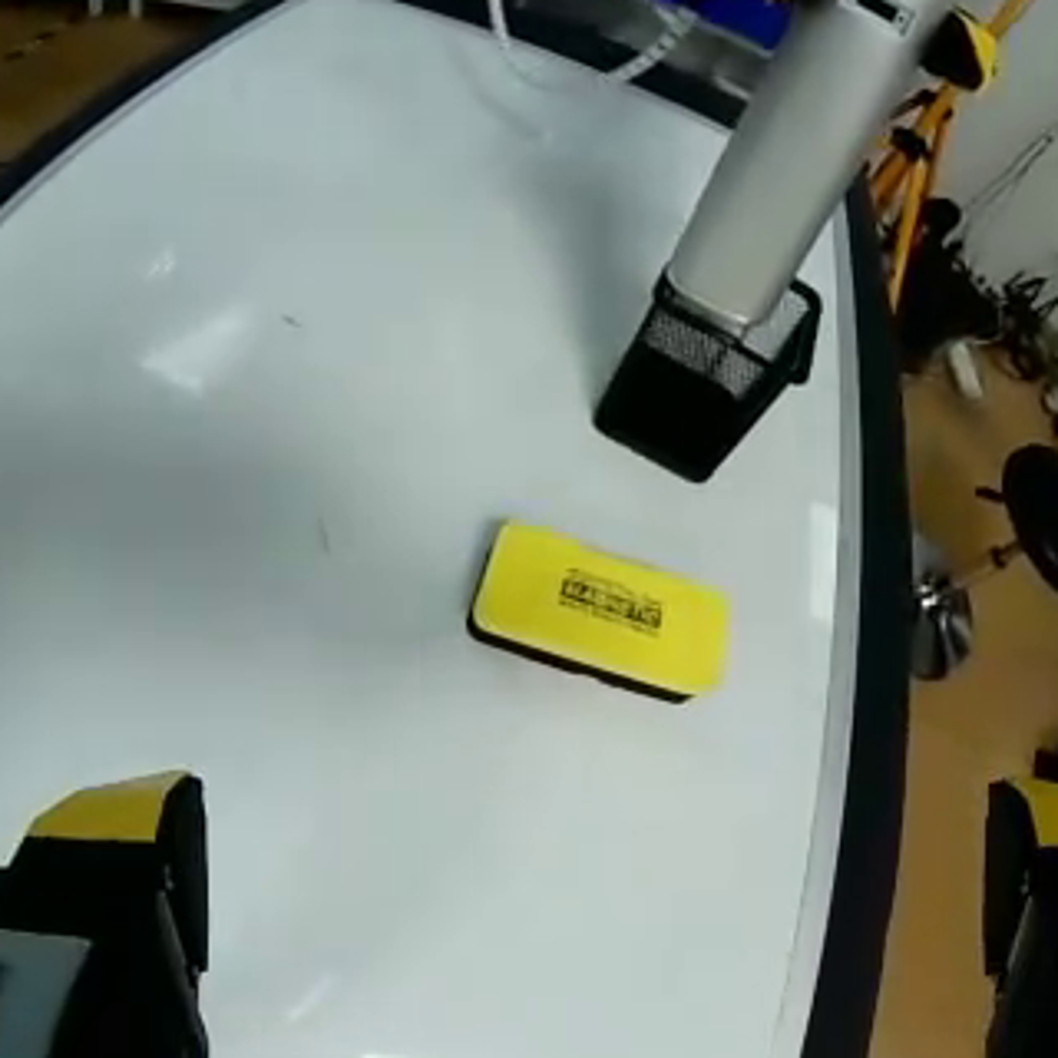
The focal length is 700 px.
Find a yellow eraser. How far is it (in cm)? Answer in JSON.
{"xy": [560, 603], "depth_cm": 28.7}
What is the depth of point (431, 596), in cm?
29.4
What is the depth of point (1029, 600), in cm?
167.7
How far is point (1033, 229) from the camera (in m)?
2.221
